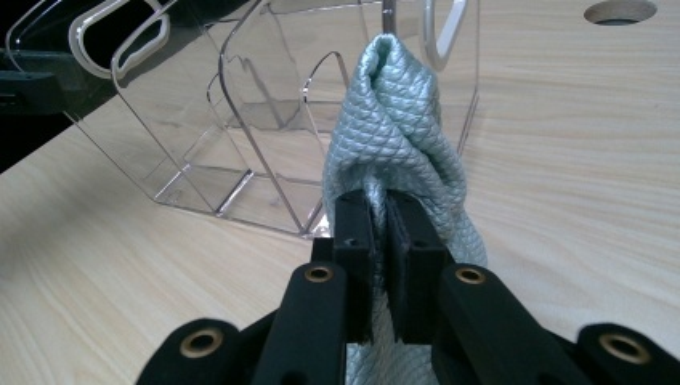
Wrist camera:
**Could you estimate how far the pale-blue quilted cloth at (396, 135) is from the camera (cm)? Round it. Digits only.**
9

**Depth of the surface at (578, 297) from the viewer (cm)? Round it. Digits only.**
16

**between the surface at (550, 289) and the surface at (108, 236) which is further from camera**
surface at (108, 236)

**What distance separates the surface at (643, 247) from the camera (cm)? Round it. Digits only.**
17

